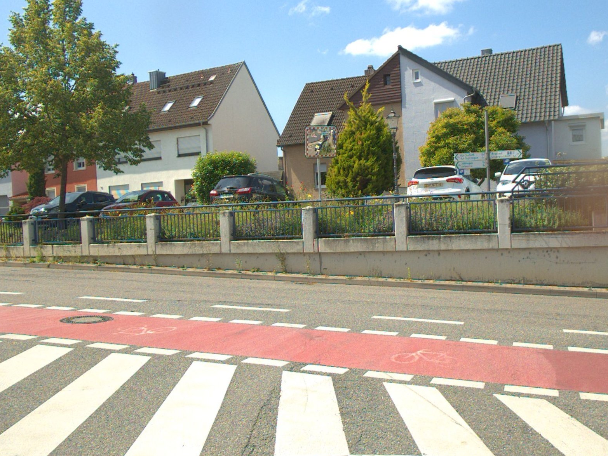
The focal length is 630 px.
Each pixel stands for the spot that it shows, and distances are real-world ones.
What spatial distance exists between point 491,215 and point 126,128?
47.7 feet

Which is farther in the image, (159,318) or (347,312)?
(347,312)

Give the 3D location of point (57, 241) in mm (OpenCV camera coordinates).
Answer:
(-8192, 438, 21251)

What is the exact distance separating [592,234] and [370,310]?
6.66 m

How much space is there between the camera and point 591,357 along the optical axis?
292 inches

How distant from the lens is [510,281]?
49.2 feet

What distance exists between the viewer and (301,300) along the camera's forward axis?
12195 mm

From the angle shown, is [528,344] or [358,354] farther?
[528,344]

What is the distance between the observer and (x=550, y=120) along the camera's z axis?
108 ft

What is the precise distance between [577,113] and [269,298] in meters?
27.6

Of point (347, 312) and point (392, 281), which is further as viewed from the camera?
point (392, 281)

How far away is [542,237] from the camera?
48.5ft

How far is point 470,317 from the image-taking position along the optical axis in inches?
407

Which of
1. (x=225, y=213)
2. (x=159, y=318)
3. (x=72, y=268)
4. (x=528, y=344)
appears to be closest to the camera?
(x=528, y=344)

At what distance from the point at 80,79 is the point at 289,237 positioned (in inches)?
425

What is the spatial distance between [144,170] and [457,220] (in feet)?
119

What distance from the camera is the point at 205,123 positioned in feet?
145

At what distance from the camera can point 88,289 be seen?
13.8 meters

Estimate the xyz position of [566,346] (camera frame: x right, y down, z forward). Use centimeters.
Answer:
(338, 146, 795)

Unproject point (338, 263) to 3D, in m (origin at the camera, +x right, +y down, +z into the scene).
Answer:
(0.93, 0.92, 16.75)

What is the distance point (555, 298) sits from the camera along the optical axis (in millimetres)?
13322

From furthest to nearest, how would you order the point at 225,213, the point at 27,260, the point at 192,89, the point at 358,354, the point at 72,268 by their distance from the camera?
the point at 192,89 → the point at 27,260 → the point at 72,268 → the point at 225,213 → the point at 358,354

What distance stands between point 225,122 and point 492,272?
33.1m
